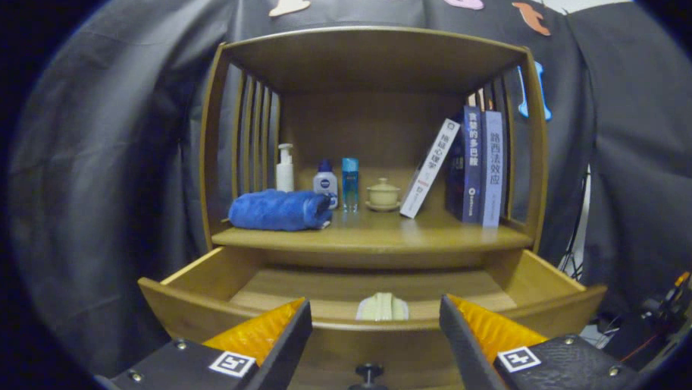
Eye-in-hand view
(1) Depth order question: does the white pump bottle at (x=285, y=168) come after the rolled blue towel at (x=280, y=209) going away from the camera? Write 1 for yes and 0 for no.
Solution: 1
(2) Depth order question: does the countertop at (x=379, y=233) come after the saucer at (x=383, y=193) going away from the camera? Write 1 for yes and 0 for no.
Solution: 0
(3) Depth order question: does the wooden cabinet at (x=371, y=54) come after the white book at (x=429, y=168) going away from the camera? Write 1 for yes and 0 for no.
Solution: 0
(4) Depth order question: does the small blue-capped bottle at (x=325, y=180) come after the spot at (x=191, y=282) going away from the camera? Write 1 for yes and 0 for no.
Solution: 1
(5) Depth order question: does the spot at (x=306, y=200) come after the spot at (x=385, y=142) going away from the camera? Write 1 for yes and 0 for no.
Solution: 0
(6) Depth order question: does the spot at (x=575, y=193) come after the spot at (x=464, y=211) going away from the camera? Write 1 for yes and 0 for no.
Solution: 1
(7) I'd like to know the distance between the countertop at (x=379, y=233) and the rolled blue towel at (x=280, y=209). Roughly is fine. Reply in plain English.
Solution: It's about 17 centimeters.
